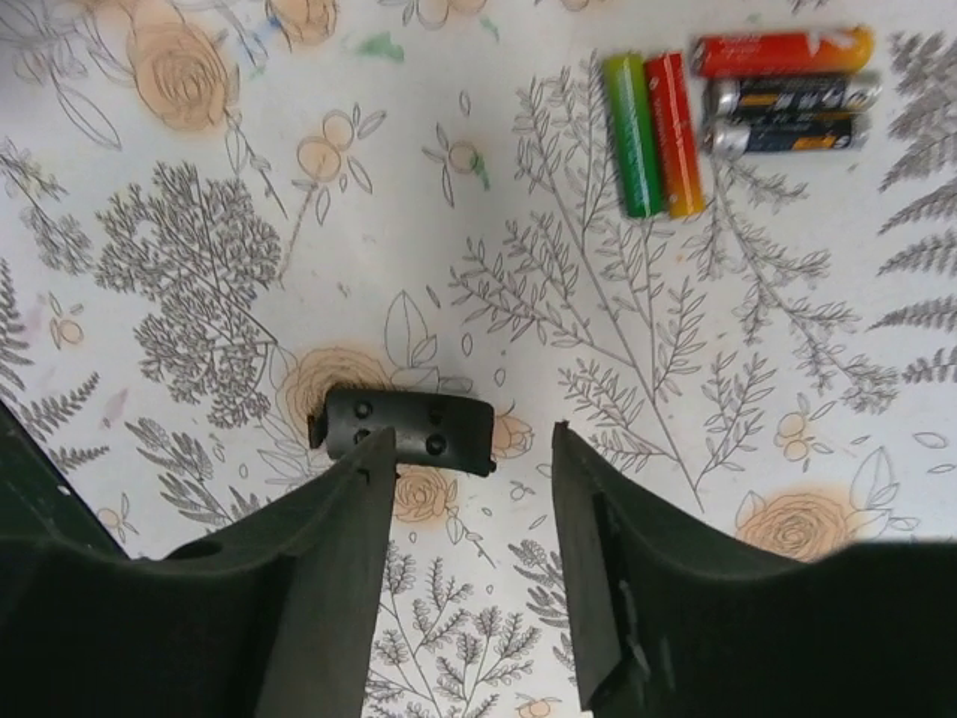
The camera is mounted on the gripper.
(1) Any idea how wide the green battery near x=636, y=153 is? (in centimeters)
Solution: About 1.0 centimeters
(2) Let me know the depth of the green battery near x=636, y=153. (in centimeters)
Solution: About 15.9 centimeters
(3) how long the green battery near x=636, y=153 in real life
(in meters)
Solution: About 0.042 meters
